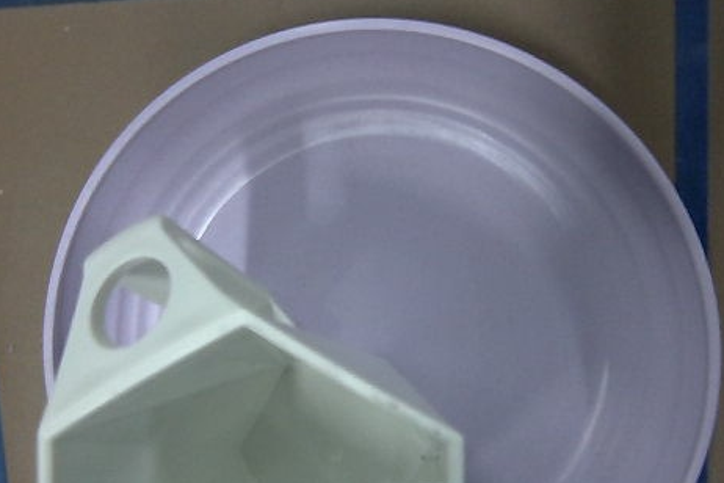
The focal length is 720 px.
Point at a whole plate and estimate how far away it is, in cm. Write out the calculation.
Pixel: (444, 209)
Endpoints: (111, 147), (715, 394)
Size in pixels = √((715 - 111)² + (394 - 147)²) = 653 px
Actual size ≈ 18.6 cm
Depth = focal length · actual size / size in pixels = 720 · 18.6 / 653 = 20.5 cm
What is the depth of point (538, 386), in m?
0.228
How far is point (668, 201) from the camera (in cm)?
20.1
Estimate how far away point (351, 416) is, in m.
0.214
